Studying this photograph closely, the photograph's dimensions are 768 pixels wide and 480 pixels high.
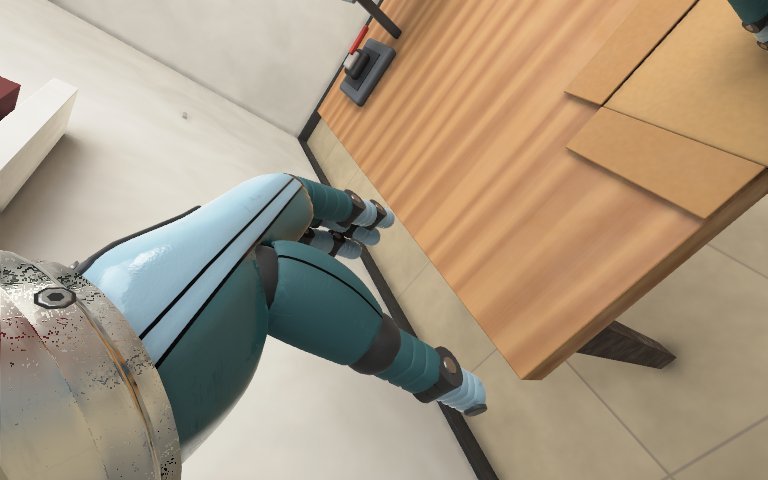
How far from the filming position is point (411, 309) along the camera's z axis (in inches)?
61.04

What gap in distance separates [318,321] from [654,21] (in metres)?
0.433

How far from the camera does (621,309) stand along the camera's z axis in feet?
0.994

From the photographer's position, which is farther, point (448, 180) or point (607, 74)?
point (448, 180)

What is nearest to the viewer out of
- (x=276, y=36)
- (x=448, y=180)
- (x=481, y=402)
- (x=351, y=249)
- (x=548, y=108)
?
(x=481, y=402)

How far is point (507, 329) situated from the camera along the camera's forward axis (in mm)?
338

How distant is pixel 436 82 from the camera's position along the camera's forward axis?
542mm

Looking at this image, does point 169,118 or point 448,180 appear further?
point 169,118

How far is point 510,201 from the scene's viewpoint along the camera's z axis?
37.9 cm

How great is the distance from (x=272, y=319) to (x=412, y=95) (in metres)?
0.578

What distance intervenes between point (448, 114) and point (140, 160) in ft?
4.271

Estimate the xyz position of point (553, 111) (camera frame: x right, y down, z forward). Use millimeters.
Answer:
(194, -147, 373)

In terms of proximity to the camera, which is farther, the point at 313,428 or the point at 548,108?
the point at 313,428

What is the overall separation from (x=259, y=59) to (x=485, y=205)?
2.763 m

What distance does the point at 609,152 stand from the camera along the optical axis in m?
0.311

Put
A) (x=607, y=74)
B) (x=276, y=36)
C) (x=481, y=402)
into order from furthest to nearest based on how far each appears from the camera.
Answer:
1. (x=276, y=36)
2. (x=607, y=74)
3. (x=481, y=402)

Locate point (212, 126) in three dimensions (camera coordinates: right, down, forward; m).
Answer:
(-1.046, -0.693, 1.989)

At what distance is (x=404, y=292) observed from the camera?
1.614 m

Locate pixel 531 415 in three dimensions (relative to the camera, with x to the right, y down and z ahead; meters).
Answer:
(0.479, 0.570, 1.059)

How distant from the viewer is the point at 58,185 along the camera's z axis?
93.2cm

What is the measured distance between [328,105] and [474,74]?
454mm

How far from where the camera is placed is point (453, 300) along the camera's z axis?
4.585 ft

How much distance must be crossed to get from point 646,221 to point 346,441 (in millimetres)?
858
